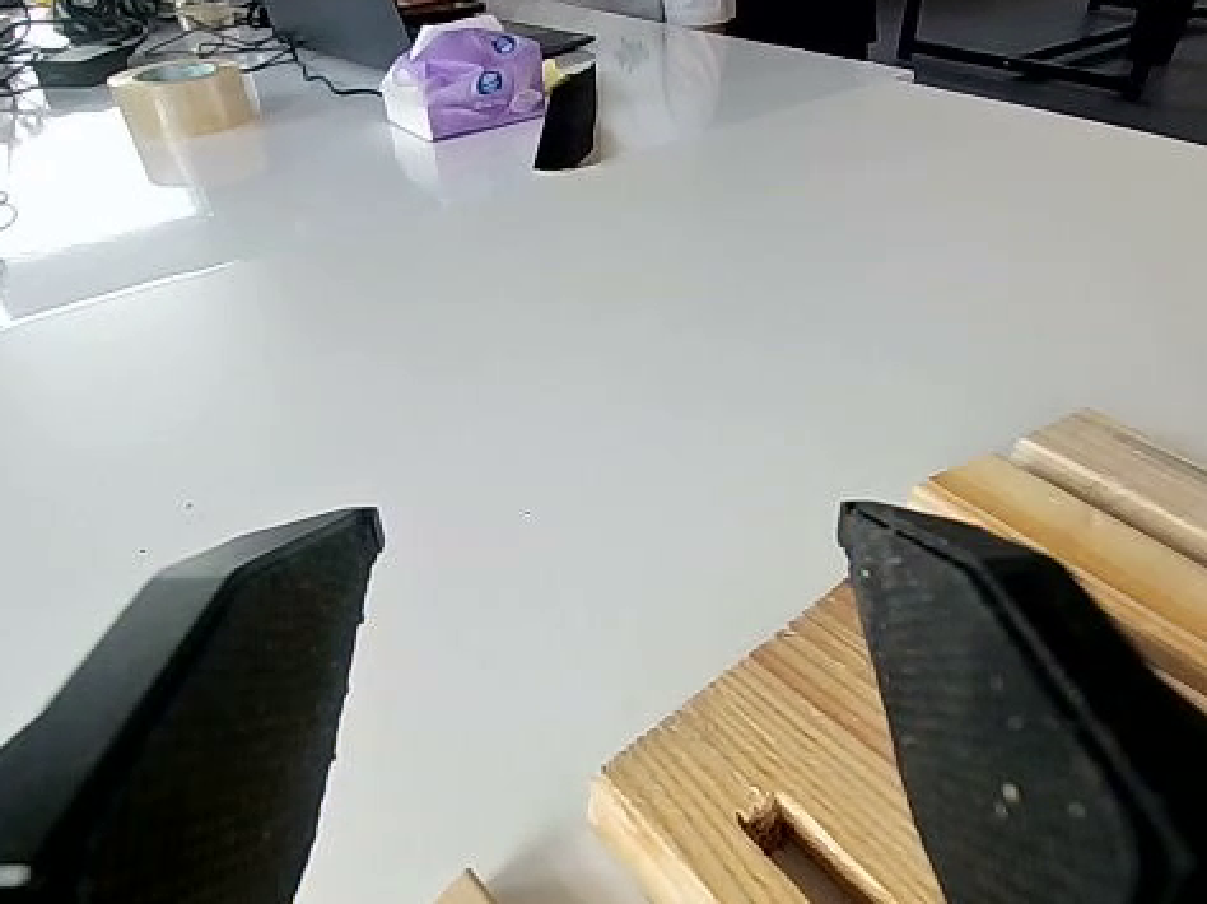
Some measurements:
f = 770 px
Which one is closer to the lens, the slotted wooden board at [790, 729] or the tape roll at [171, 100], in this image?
slotted wooden board
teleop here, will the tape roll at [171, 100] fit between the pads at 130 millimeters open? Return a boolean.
true
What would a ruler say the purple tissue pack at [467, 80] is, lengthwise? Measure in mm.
137
